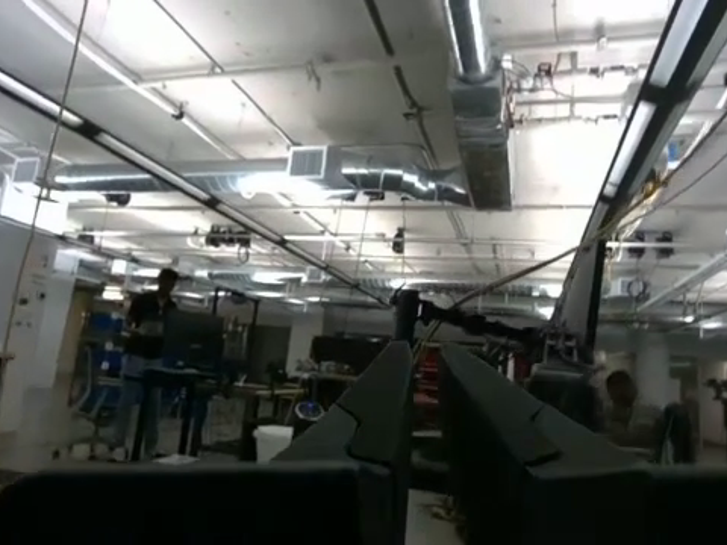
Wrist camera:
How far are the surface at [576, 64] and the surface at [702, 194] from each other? 2.12 meters
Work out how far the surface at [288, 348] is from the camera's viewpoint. 5.62 meters
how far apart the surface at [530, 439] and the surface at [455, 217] 5.24 meters
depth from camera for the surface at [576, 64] 2.76 meters
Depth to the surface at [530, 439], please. 0.06 meters
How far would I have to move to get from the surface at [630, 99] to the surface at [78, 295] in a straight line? 5.64 meters
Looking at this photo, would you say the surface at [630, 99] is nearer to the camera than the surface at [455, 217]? Yes
